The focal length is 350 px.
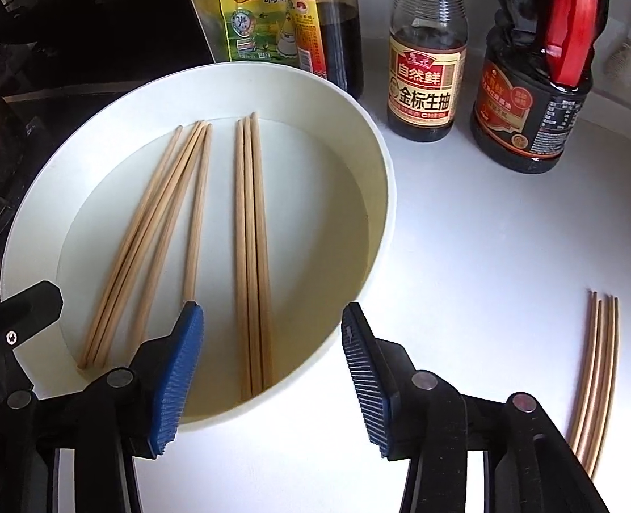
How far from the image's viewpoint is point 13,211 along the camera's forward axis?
0.849 feet

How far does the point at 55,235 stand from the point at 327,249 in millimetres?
239

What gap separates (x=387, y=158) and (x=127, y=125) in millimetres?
246

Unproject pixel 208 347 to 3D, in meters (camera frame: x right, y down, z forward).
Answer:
(-0.066, 0.058, 0.208)

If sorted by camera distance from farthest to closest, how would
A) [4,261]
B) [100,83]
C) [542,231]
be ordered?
[100,83] > [542,231] > [4,261]

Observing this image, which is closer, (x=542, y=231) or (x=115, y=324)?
(x=115, y=324)

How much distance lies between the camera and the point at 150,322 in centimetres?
21.8

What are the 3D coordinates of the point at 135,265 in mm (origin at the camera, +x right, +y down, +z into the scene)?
(-133, 9, 234)

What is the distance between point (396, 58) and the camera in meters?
0.242

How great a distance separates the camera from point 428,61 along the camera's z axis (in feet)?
0.736

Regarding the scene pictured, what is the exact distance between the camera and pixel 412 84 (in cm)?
25.0

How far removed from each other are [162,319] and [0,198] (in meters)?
0.252

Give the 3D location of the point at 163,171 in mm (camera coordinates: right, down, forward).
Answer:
(-135, -76, 284)

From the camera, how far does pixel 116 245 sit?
25.1cm

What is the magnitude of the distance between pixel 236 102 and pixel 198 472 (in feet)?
0.996

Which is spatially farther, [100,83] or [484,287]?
[100,83]

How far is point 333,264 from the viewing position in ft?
0.748

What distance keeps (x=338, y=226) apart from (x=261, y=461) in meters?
0.166

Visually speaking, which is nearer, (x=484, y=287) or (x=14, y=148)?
(x=484, y=287)

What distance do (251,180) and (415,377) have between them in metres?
0.214

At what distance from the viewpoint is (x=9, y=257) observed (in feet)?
0.626

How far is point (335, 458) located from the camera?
192mm

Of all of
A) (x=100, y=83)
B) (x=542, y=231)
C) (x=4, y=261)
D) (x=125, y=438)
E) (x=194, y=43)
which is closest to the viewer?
(x=125, y=438)
